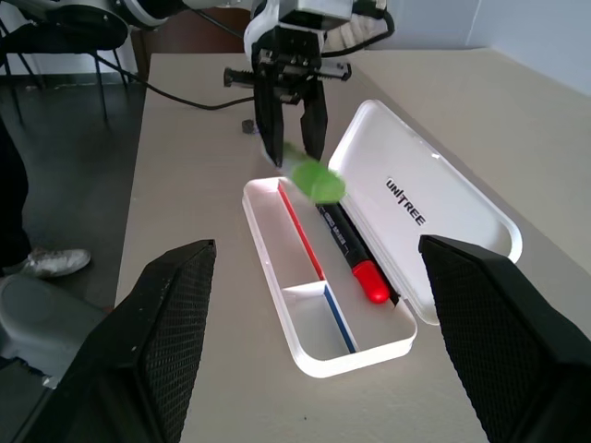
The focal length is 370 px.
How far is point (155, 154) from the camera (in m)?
0.422
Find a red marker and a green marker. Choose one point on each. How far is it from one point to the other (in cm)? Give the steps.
Red marker: pixel (366, 271), depth ≈ 28.3 cm
Green marker: pixel (323, 186), depth ≈ 27.1 cm
Gap across the image ≈ 7.3 cm
Depth gap = 28.3 - 27.1 = 1.2 cm
Total distance = sqrt(gap across the image^2 + depth gap^2) = sqrt(7.3^2 + 1.2^2) = 7.4 cm
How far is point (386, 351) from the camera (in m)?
0.239
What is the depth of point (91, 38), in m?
0.360
